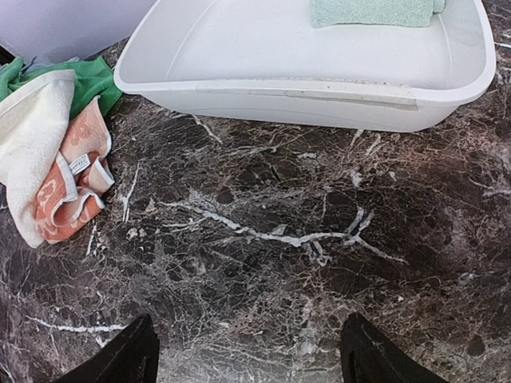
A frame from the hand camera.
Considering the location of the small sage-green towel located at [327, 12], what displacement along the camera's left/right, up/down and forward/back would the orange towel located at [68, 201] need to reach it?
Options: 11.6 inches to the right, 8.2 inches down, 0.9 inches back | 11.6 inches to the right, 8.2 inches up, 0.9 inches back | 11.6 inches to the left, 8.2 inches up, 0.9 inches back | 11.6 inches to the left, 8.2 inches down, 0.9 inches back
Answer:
11.6 inches to the right, 8.2 inches up, 0.9 inches back
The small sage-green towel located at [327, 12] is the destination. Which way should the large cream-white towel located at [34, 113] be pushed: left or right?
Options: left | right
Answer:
right
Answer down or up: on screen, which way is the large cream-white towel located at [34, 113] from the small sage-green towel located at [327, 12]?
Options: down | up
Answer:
down
